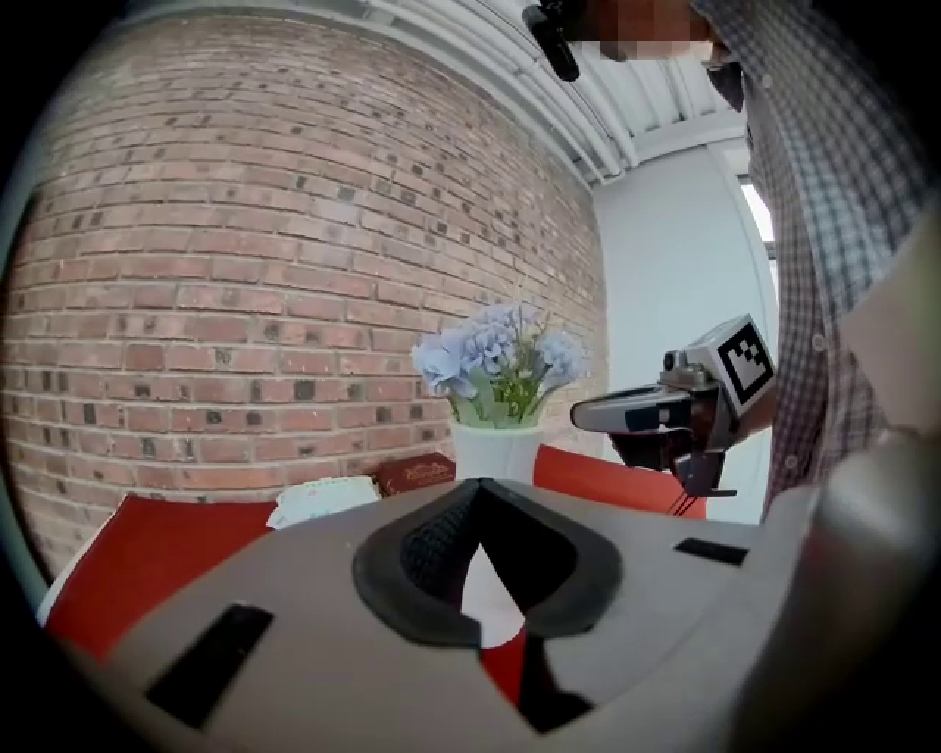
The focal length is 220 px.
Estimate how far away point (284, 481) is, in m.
0.355
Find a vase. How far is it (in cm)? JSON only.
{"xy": [494, 450], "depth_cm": 14.8}
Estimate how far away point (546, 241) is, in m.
0.927
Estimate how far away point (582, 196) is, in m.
1.284
